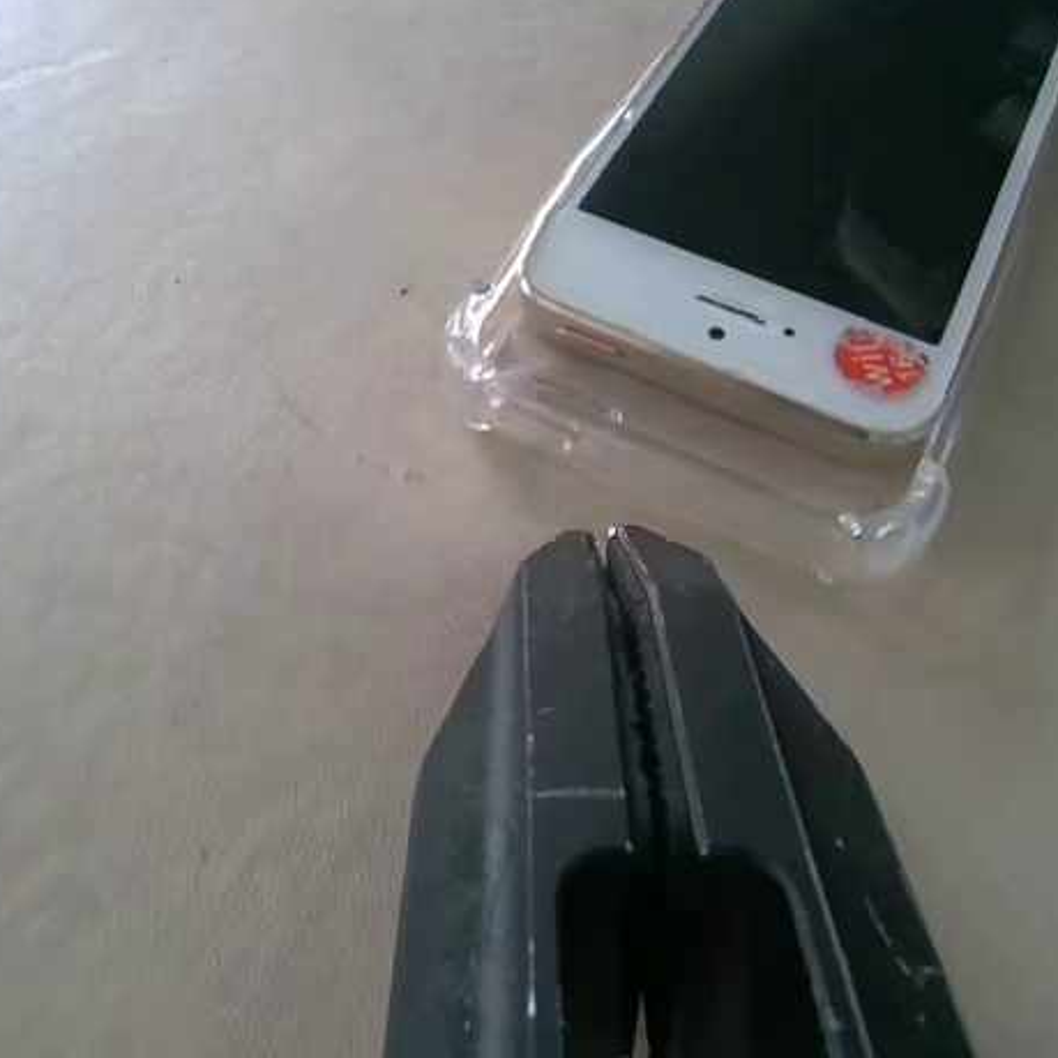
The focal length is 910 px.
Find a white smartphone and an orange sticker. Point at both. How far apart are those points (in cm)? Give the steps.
White smartphone: pixel (787, 222), depth ≈ 12.0 cm
Orange sticker: pixel (879, 365), depth ≈ 10.8 cm
Difference in the image plane ≈ 2.2 cm
Depth difference = 12.0 - 10.8 = 1.2 cm
Distance = √(difference in the image plane² + depth difference²) = √(2.2² + 1.2²) = 2.5 cm
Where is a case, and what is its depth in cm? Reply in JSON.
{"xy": [849, 515], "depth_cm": 10.7}
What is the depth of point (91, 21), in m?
0.160
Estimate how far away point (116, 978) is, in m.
0.078
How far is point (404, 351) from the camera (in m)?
0.120
